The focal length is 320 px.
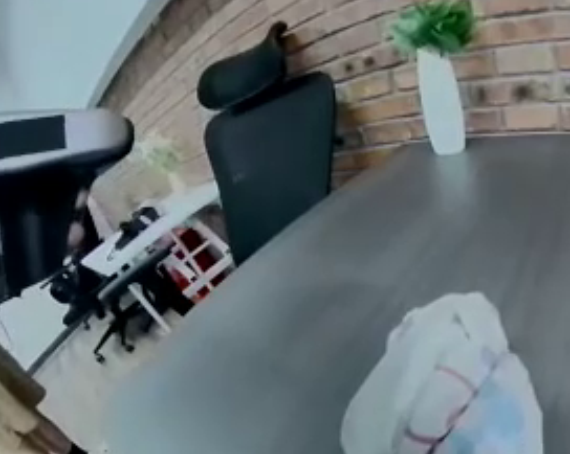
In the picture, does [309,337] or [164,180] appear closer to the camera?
[309,337]

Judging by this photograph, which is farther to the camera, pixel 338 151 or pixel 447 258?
pixel 338 151

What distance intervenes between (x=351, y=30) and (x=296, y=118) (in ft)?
0.816

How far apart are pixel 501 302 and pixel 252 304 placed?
0.272 meters

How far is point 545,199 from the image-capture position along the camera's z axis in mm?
302

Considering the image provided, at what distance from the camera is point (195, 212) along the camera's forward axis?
132.4cm

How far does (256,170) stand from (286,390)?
80.0 centimetres

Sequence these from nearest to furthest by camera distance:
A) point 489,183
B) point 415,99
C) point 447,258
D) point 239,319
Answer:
point 447,258 → point 239,319 → point 489,183 → point 415,99

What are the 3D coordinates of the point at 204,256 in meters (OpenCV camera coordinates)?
(-0.321, 0.109, 1.332)

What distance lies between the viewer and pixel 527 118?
533 mm

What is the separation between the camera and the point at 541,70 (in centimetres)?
47.5

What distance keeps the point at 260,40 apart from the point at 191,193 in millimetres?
729

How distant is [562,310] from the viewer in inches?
6.36

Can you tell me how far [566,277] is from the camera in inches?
7.34

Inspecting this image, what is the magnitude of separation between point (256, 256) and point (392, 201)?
22.2 cm

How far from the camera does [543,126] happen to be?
1.678ft

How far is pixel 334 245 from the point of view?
41.7cm

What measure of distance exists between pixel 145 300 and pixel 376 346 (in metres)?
1.726

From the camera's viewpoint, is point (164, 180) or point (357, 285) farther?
point (164, 180)

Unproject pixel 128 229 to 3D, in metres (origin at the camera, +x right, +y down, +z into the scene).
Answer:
(-0.577, -0.010, 1.237)

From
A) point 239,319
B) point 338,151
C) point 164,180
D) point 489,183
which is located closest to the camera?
point 239,319

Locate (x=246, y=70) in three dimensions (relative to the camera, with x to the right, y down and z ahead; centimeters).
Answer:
(-11.8, -41.3, 88.1)

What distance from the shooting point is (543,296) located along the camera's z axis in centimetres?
18.3
